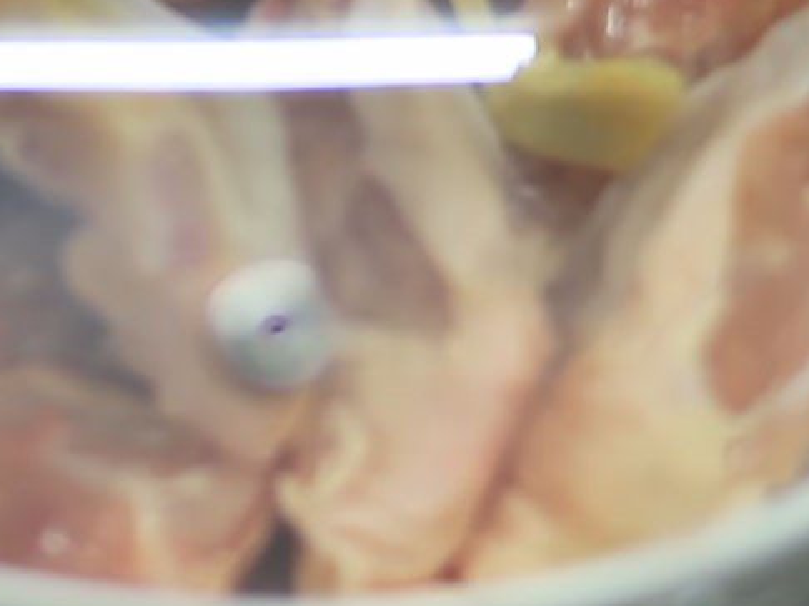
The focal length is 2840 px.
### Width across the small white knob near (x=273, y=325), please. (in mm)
For the small white knob near (x=273, y=325), the width is 14 mm.

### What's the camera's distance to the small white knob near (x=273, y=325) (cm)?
The small white knob near (x=273, y=325) sits 29.8 cm from the camera.

